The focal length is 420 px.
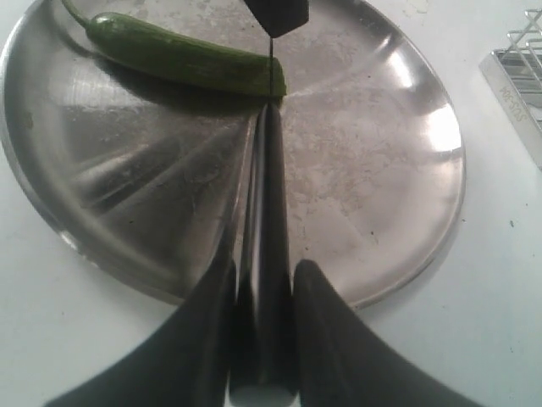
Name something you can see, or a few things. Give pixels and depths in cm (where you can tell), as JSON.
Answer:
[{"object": "knife", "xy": [269, 195]}, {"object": "vegetable", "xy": [178, 55], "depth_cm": 22.4}]

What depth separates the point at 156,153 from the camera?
0.700 feet

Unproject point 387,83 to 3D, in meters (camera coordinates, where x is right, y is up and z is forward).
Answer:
(0.079, 0.069, 0.284)

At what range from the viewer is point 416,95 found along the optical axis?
282 mm

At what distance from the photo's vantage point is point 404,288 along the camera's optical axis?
0.698ft

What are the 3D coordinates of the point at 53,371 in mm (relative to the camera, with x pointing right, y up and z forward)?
(-81, -70, 158)

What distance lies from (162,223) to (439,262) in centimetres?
14.6

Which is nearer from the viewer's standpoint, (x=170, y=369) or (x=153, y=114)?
(x=170, y=369)

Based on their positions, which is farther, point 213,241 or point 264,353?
point 213,241

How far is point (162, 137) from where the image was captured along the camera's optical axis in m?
0.219

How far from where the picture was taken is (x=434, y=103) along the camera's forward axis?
0.279 metres

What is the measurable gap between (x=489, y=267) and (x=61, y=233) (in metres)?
0.216

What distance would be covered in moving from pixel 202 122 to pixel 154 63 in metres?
0.040

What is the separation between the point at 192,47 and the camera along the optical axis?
0.224 metres

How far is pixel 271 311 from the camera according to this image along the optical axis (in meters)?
0.107

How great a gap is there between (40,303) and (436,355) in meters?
0.176

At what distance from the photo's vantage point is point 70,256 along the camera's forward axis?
0.594 ft

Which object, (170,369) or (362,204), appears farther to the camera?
(362,204)
